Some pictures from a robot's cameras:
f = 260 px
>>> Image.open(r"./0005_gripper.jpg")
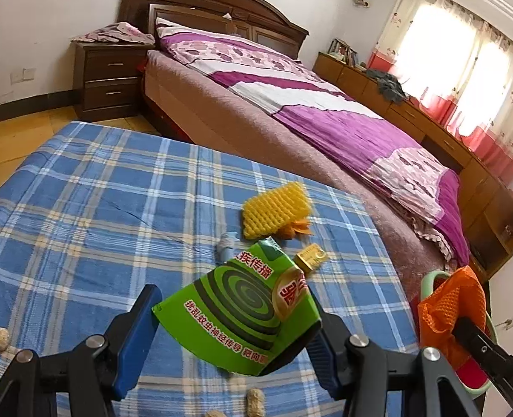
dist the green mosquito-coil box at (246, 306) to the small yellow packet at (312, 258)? ~20.4 centimeters
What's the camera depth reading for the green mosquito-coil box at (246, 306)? ~10.6 centimeters
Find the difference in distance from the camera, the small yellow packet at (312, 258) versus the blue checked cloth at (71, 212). ~6.8 centimeters
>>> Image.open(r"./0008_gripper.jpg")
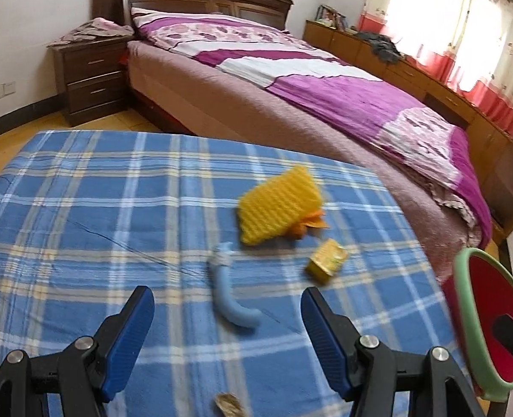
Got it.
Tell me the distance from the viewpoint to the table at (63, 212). ~20.6 centimeters
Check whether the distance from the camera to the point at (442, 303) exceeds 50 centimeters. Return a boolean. false
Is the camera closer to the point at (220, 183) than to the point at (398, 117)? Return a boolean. true
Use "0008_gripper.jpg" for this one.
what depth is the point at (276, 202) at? ~24.0 centimeters
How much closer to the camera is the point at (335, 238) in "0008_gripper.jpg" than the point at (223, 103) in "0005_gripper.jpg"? 76.4 centimeters
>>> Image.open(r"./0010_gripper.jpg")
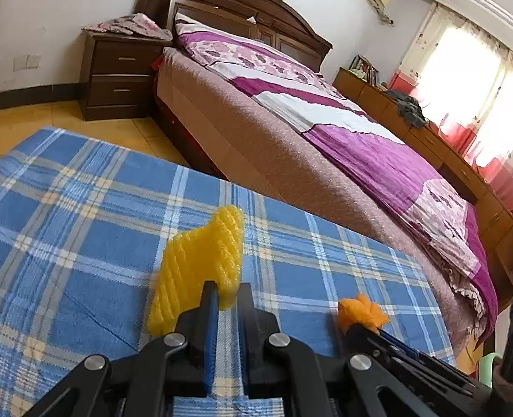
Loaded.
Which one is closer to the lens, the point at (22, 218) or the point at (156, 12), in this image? the point at (22, 218)
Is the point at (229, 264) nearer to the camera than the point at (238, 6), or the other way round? the point at (229, 264)
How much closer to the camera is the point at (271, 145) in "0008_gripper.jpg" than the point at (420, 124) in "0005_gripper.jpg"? 159.3 centimeters
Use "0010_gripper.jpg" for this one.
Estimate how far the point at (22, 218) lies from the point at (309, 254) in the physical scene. ~25.8 centimeters
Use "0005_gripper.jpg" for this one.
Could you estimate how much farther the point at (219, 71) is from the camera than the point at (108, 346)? ~115.6 centimeters
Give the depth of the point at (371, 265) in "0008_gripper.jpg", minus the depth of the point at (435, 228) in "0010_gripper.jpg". -36.9 centimeters
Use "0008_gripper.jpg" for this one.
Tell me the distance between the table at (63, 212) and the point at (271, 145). ~74.3 centimeters
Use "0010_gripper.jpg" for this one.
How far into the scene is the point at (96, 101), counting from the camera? ~116.2 centimeters
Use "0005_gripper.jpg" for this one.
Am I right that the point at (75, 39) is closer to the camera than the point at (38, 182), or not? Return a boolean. false
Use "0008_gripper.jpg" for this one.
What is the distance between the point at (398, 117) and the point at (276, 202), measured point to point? ~103.0 centimeters
